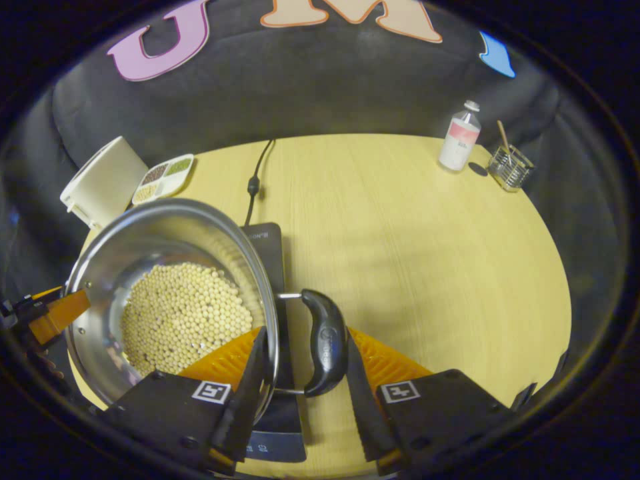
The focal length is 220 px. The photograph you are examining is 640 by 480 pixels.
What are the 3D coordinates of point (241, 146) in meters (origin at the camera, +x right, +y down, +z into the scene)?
(-0.189, -0.265, 0.457)

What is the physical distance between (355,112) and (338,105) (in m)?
0.047

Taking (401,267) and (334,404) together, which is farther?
(401,267)

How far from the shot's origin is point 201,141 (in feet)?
1.339

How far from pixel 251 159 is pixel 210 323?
15.16 inches

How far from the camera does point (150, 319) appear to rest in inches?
6.88

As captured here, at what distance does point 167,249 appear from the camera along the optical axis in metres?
0.205

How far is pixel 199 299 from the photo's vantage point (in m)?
0.198

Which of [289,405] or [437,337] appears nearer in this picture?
[289,405]

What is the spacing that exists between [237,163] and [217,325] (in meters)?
0.380

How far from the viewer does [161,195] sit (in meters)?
0.355

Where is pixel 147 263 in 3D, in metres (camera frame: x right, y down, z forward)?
(-0.217, 0.033, 0.203)

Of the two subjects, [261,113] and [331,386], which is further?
[261,113]

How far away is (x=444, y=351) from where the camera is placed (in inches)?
8.07

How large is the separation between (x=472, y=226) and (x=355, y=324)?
28.3cm

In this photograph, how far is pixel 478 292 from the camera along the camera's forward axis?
0.247 metres

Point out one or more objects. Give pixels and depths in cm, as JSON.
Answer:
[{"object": "pot", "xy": [171, 227], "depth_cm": 18.2}]

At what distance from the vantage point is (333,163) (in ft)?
1.323
